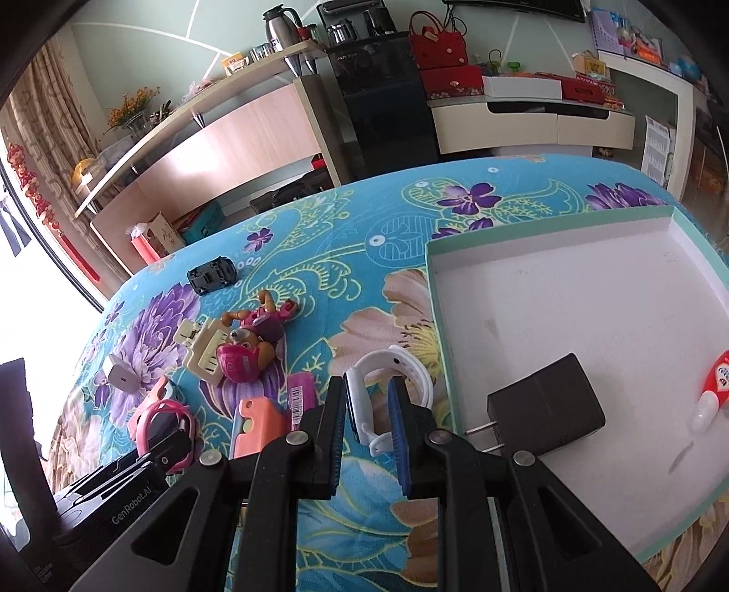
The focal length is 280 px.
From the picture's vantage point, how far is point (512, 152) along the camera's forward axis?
1064mm

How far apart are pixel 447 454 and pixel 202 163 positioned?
1621 millimetres

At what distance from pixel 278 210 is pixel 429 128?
96.3 centimetres

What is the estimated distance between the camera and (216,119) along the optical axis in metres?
1.019

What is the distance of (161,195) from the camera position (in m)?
1.232

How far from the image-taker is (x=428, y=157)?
1.059m

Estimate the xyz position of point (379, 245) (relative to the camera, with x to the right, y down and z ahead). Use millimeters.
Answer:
(15, -62, 250)

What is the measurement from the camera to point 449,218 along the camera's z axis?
24.6 centimetres

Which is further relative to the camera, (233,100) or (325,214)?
(233,100)

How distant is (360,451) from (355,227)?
210mm

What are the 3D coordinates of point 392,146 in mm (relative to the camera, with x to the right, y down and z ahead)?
(125, -707, 1029)

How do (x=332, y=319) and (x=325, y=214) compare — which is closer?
(x=332, y=319)

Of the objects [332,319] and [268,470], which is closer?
[268,470]

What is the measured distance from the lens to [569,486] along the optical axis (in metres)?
0.092

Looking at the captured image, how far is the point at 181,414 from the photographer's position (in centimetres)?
18.2

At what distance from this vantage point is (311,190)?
1024 mm

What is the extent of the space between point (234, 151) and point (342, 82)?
2.185 feet
